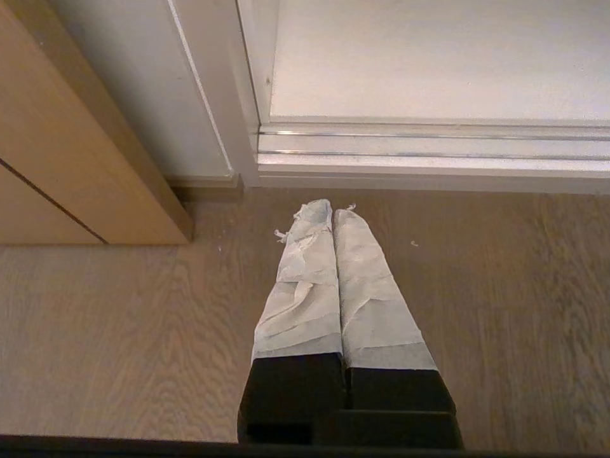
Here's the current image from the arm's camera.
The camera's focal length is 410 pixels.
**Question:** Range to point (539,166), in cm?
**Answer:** 76.7 cm

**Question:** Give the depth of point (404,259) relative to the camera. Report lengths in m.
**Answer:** 0.766 m

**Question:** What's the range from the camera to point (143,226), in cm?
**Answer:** 67.8 cm

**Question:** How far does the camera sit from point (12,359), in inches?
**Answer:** 27.6 in

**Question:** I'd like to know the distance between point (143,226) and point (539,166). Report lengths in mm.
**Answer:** 713 mm

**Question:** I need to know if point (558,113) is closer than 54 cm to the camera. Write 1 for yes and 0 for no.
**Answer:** 0

